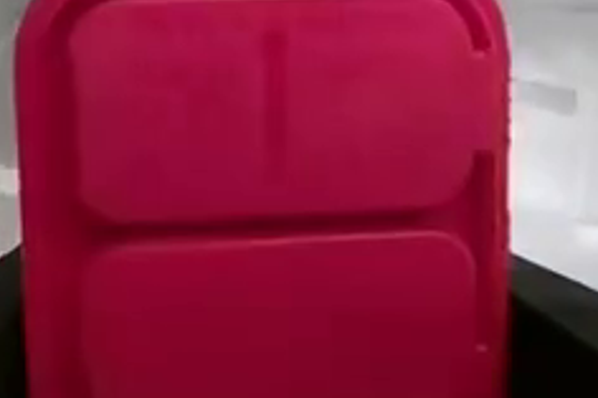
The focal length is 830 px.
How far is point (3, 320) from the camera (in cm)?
7.7
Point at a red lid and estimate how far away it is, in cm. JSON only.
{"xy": [262, 285], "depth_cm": 7.2}
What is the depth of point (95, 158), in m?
0.070
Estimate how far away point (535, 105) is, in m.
0.200
